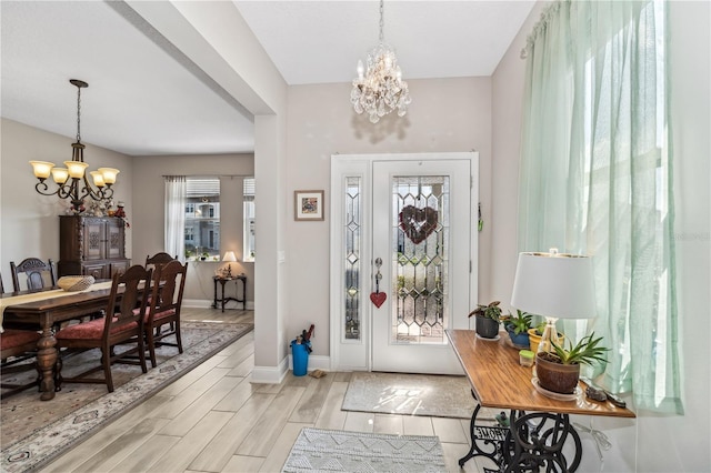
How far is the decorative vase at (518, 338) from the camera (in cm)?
176.0
